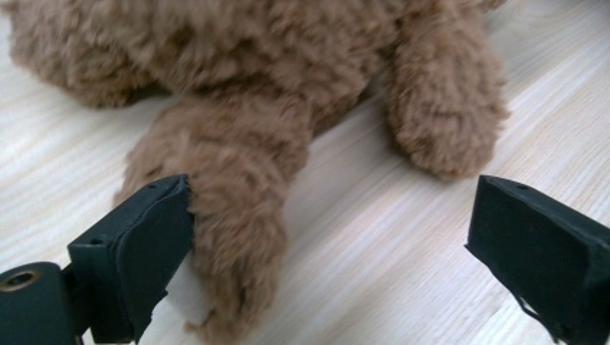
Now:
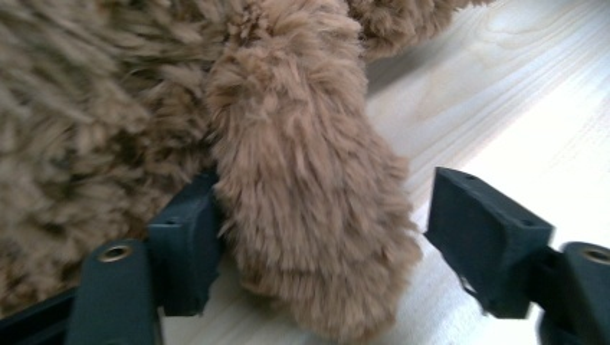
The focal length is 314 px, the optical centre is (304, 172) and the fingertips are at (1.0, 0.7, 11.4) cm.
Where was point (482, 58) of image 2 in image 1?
[517, 33]
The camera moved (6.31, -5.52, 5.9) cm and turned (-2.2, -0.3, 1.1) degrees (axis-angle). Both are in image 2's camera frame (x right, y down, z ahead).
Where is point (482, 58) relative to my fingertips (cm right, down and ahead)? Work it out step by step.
Same point in image 1: (517, 33)
Lens distortion: small
Corrected for the turn = (517, 33) rotated by (2.2, 0.3, -1.1) degrees = (520, 14)
Shift in y = 14 - 58 = -44 px
Pixels from centre = 14 - 172 = -158 px
Depth = (focal length * move down - pixels from centre * move ahead) / shift = (314 * (-5.52) - (-158) * 5.9) / (-44) = (-1733.28 - (-932.2)) / (-44) = -801.08 / (-44) = 18.2 cm
Right of the camera ≈ 10.5 cm
Down from the camera ≈ -6.7 cm
Offset = (right, down, depth) - fingertips = (10.5, -6.7, 18.2) - (1.0, 0.7, 11.4) = (9.5, -7.4, 6.8) cm
Would closing now pinch that exact spot? no
